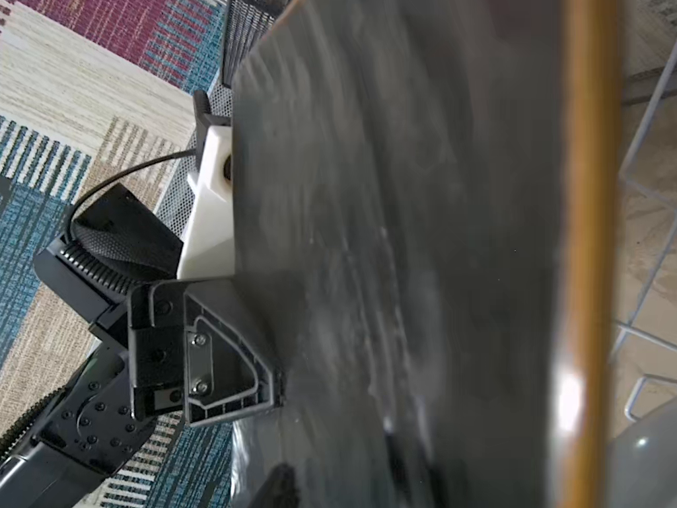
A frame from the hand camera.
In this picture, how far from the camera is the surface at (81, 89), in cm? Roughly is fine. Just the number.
66
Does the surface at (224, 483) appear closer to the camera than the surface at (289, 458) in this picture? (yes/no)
no
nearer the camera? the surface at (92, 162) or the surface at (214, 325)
surface at (214, 325)
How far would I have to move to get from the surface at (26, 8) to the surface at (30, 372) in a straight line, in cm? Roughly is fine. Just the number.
47
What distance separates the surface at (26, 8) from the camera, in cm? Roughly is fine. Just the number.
63
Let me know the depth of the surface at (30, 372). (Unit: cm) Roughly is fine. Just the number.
69
